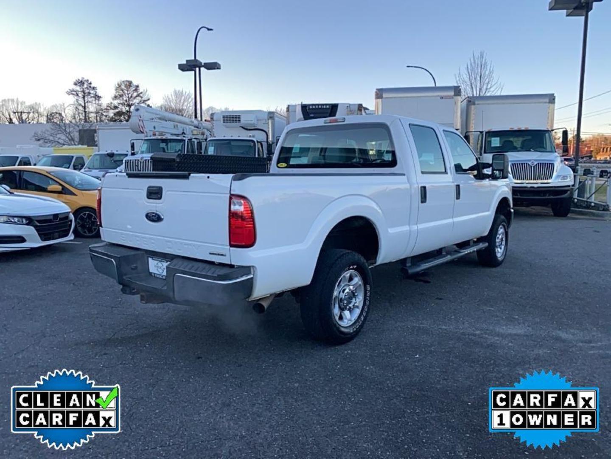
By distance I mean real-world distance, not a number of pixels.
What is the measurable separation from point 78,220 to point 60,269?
9.55 feet

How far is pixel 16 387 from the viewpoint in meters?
3.45

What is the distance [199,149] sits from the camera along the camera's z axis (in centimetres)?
1686

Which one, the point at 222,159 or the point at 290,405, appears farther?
the point at 222,159

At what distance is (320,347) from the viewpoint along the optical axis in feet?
13.8

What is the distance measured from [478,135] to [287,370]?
12.6 meters

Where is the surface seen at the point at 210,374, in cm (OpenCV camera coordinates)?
(-75, 114, 372)

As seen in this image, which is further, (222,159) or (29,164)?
(29,164)

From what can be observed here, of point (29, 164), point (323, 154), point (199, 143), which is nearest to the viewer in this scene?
point (323, 154)

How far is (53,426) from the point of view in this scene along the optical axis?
299cm

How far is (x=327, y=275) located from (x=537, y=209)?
1413cm

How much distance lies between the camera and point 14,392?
337 centimetres

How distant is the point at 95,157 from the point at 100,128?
28.5 feet

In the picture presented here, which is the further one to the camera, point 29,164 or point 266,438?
point 29,164

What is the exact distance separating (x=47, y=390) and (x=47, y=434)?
538mm

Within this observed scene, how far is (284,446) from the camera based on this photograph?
280 centimetres

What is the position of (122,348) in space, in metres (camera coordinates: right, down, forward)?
(-1.62, 1.05, 4.17)

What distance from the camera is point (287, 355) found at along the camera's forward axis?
4070 mm

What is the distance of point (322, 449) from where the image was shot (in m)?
2.77

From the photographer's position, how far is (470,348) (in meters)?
4.20

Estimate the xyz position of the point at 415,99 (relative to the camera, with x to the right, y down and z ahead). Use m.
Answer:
(3.22, -3.80, 13.77)

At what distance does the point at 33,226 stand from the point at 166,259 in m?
4.98

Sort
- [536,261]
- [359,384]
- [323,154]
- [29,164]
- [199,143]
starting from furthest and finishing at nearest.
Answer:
1. [29,164]
2. [199,143]
3. [536,261]
4. [323,154]
5. [359,384]
